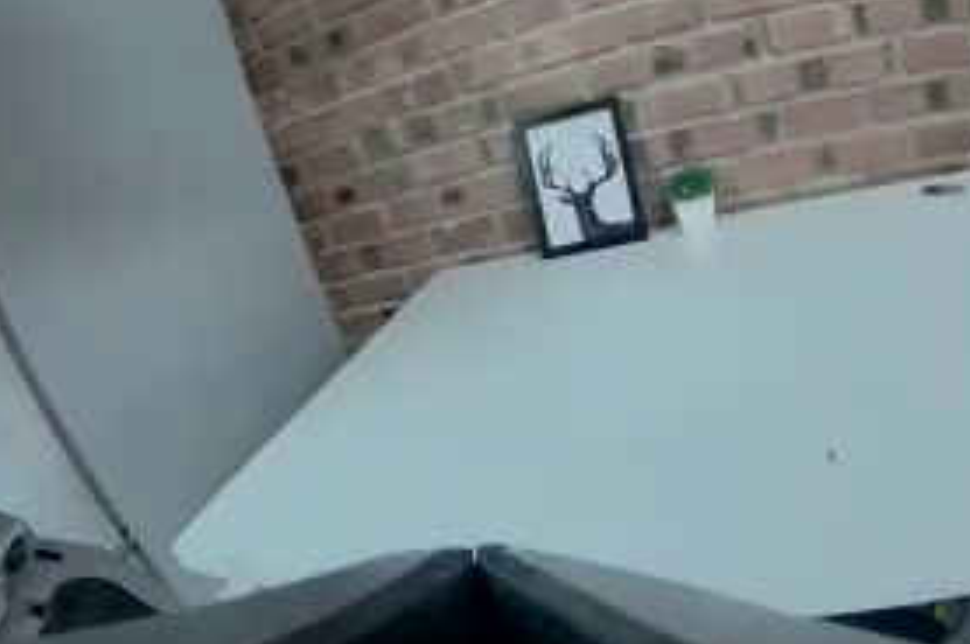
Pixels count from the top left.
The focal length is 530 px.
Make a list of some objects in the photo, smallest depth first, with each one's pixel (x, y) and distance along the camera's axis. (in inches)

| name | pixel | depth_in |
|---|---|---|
| small potted plant | [691, 190] | 25.6 |
| framed deer picture | [576, 162] | 28.2 |

